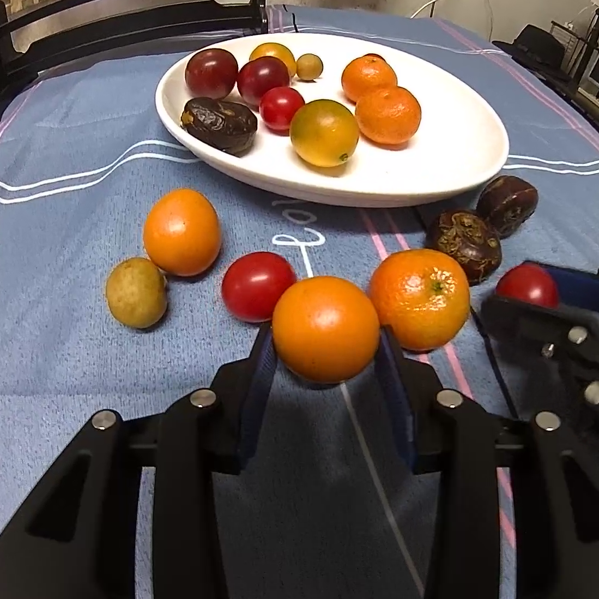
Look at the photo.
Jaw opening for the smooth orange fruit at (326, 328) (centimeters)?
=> About 3.6 cm.
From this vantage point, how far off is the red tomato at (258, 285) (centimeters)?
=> About 12.0 cm.
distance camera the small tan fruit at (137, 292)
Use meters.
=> About 0.115 m.
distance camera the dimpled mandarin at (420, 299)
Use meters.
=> About 0.120 m.
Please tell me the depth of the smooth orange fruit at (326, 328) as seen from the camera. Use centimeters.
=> About 10.1 cm.
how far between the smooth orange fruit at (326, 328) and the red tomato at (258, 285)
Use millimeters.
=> About 33 mm.
